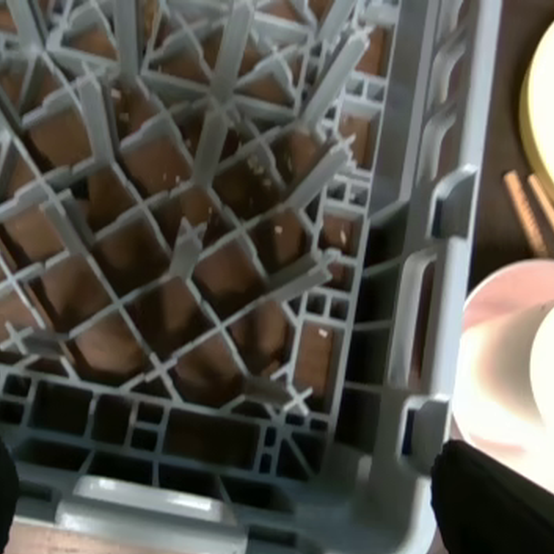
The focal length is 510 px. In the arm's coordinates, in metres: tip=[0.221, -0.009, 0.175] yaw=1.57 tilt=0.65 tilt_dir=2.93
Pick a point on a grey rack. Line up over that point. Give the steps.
Grey rack: pixel (96, 212)
Going straight down, the gripper lands at: (169, 406)
Error right in the image ≈ -0.042 m
Error up in the image ≈ 0.103 m
Image right, in the arm's axes = (cos(yaw), sin(yaw)) = (cos(1.57), sin(1.57)) = (0.001, 1.000)
Image up, in the arm's axes = (-sin(yaw), cos(yaw)) = (-1.000, 0.001)
Move = error right × image right + error up × image up = -0.042 × (0.001, 1.000) + 0.103 × (-1.000, 0.001) = (-0.103, -0.042) m
New position = tip + move = (0.221, -0.009) + (-0.103, -0.042) = (0.118, -0.051) m
Distance to move = √((-0.103)² + (-0.042)²) = 0.111 m
Already lined up (within 0.02 m)? 0.111 ≥ 0.02, so no
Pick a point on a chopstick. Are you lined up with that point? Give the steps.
Chopstick: pixel (513, 187)
Going straight down, the gripper lands at: (169, 406)
Error right in the image ≈ 0.213 m
Error up in the image ≈ 0.133 m
Image right, in the arm's axes = (cos(yaw), sin(yaw)) = (cos(1.57), sin(1.57)) = (0.001, 1.000)
Image up, in the arm's axes = (-sin(yaw), cos(yaw)) = (-1.000, 0.001)
Move = error right × image right + error up × image up = 0.213 × (0.001, 1.000) + 0.133 × (-1.000, 0.001) = (-0.133, 0.213) m
New position = tip + move = (0.221, -0.009) + (-0.133, 0.213) = (0.088, 0.204) m
Distance to move = √((-0.133)² + 0.213²) = 0.251 m
Lined up (within 0.02 m)? 0.251 ≥ 0.02, so no
